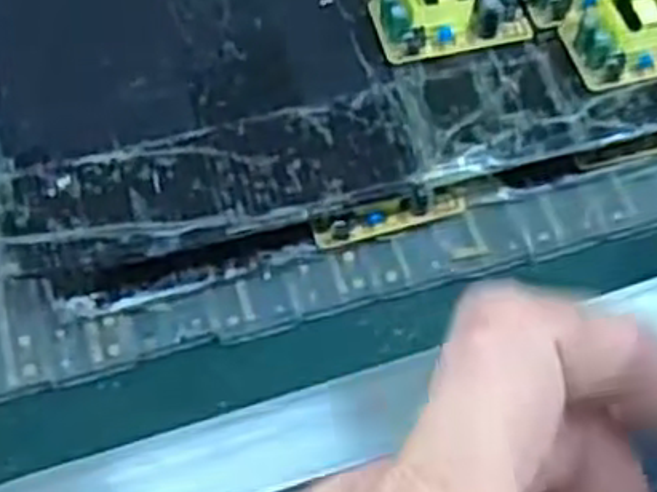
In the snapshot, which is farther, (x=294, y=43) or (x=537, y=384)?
(x=294, y=43)

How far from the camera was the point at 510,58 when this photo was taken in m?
0.45

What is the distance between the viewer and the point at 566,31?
44.9 cm

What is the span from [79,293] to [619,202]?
0.23m

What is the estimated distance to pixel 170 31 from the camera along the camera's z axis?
0.46m

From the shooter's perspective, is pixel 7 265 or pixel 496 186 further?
pixel 496 186

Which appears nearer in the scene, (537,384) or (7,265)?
(537,384)

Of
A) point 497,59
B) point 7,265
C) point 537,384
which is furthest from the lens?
point 497,59

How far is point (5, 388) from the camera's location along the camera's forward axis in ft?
1.36

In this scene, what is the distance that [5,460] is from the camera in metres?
0.41

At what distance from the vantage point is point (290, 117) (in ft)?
1.42

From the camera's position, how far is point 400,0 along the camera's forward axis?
0.44 meters

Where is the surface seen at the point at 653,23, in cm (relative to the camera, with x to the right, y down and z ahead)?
(13.2, -9.1, 42.8)

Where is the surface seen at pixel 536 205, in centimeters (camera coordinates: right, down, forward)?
(8.8, -1.7, 44.8)

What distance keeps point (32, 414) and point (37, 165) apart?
9.7cm

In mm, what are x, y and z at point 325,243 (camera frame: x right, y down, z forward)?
(-1, -1, 434)

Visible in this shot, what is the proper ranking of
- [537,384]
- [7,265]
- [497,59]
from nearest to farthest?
[537,384]
[7,265]
[497,59]

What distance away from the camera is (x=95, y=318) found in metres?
0.42

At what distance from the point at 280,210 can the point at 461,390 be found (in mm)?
242

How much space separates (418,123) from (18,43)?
0.17m

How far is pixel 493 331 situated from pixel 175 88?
0.29m

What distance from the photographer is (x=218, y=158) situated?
0.42 meters

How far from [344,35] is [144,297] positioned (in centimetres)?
13.9
